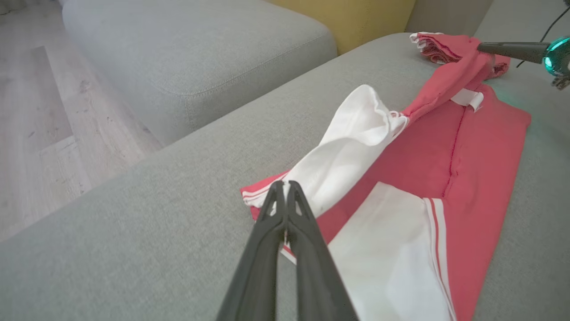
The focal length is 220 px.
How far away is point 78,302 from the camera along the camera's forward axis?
178mm

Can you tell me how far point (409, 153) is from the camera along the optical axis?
268 mm

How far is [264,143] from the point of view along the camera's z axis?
0.29 m

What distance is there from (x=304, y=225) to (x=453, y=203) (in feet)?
0.71

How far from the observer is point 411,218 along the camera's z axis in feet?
0.71

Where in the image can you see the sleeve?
[352, 137]

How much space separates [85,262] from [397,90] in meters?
0.47

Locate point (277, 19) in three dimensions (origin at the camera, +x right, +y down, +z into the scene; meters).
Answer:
(-0.021, -0.434, 0.618)

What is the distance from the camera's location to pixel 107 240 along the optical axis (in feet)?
0.70

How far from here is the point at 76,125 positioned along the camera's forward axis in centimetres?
88.8

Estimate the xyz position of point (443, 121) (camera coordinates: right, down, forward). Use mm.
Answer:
(228, -70, 306)

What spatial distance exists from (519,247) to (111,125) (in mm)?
1214

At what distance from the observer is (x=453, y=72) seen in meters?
0.27

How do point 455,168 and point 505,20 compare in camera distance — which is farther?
point 505,20

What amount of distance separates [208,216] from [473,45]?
1.803 feet

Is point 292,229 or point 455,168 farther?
point 455,168

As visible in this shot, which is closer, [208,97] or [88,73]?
[208,97]

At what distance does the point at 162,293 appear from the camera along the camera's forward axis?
181mm
